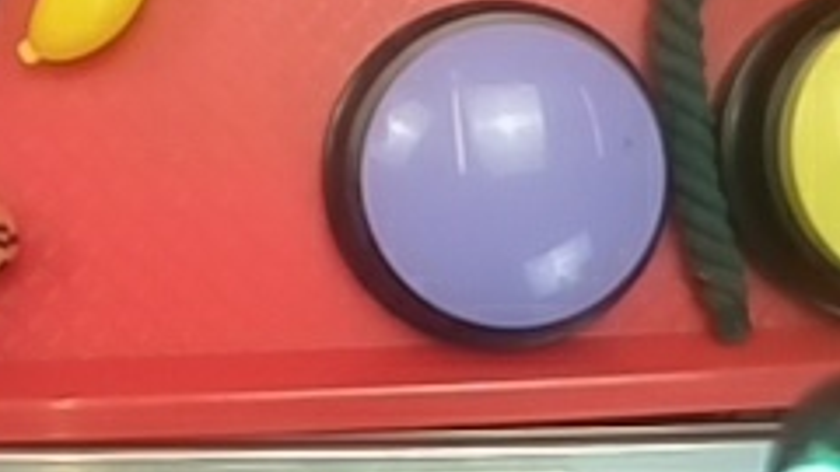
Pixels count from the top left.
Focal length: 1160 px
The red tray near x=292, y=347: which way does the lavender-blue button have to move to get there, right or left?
Left.
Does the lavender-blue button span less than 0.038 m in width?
No.
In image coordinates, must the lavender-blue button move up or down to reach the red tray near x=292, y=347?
Down.
